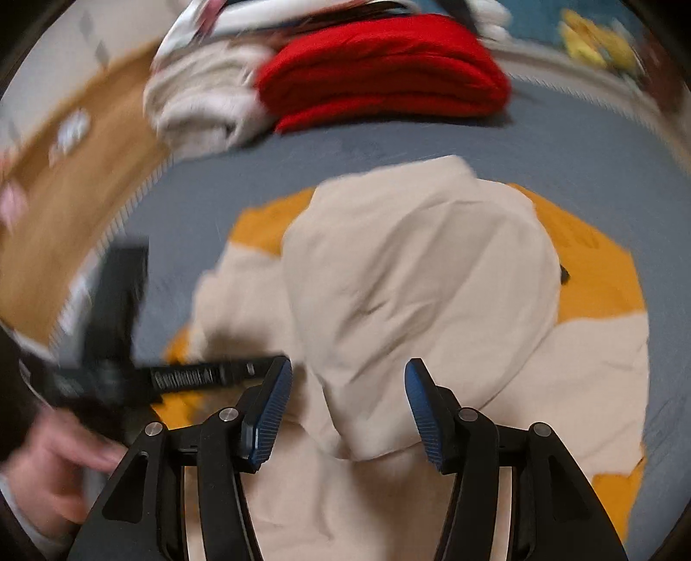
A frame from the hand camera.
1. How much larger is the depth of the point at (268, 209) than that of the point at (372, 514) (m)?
0.234 m
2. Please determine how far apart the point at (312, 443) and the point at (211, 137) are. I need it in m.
0.864 m
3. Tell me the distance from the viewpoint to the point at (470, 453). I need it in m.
0.059 m
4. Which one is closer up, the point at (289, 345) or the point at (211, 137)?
The point at (289, 345)
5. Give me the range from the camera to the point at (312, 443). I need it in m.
0.205 m
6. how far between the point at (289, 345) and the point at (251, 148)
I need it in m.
0.626 m
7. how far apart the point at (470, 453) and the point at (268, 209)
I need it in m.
0.410 m
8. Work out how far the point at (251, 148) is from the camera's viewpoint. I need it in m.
0.631 m
